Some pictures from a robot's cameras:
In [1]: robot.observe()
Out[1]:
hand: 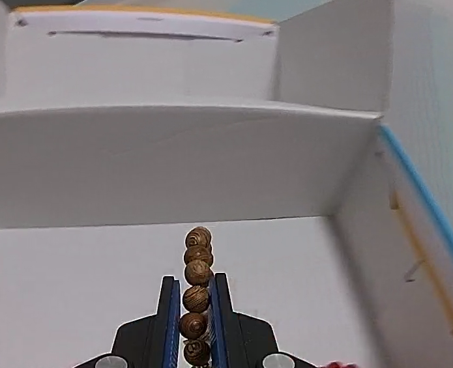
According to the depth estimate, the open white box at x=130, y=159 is 27.8 centimetres from the camera.
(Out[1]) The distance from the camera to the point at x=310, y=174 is 33.1 centimetres.
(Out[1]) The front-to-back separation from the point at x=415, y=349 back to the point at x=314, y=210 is 11.4 centimetres.
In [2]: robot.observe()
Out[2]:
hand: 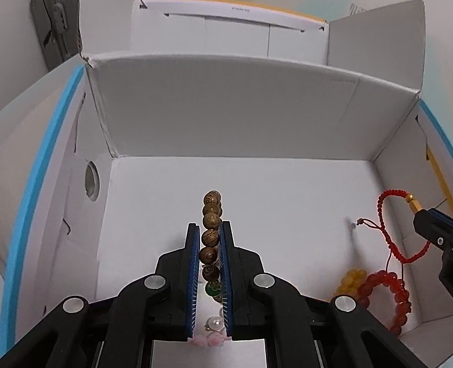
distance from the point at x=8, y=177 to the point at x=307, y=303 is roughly 31.5 centimetres
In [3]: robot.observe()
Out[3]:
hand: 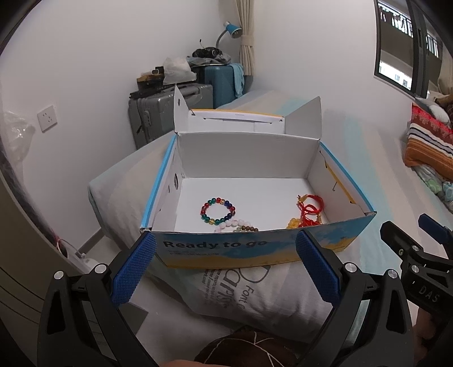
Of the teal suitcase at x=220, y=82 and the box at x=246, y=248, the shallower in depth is the box.
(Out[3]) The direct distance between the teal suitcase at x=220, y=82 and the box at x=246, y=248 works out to 102.1 centimetres.
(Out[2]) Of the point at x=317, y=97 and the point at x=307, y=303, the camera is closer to the point at x=307, y=303.
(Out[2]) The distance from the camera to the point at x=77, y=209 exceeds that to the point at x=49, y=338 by 11.8 centimetres.
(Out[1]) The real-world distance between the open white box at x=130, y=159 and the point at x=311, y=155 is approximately 14.0 centimetres.
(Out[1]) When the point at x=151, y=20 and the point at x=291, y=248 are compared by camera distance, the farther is the point at x=151, y=20.
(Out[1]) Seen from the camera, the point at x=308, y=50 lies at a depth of 42.7 centimetres.
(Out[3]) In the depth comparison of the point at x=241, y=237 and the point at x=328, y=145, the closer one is the point at x=241, y=237.
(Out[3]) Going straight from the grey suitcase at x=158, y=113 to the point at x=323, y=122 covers 88.5 centimetres.
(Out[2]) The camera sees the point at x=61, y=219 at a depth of 13.3 centimetres.
